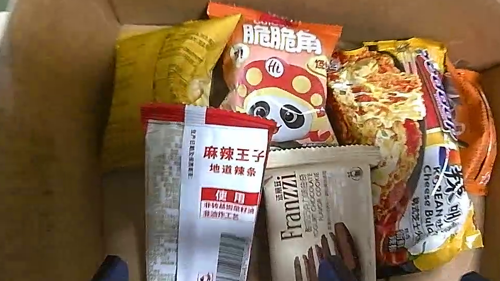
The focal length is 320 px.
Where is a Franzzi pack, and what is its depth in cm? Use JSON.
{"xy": [322, 236], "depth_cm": 16.3}
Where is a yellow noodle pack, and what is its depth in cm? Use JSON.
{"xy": [415, 165], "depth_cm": 16.3}
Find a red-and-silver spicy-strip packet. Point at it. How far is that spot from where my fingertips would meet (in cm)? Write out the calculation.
Where the fingertips would meet: pixel (218, 255), depth ≈ 13.1 cm
Red-and-silver spicy-strip packet: pixel (201, 216), depth ≈ 15.1 cm
Ahead = object depth - fingertip depth = 15.1 - 13.1 = 2.0 cm
Right of the fingertips ≈ -0.8 cm
Down from the fingertips ≈ -1.4 cm
Straight-line distance = √(ahead² + right² + down²) = √(2.0² + (-0.8)² + (-1.4)²) = 2.6 cm
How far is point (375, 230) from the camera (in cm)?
17.1
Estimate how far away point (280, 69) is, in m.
0.159
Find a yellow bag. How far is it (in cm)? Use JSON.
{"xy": [168, 71], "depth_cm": 14.4}
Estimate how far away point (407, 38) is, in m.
0.176
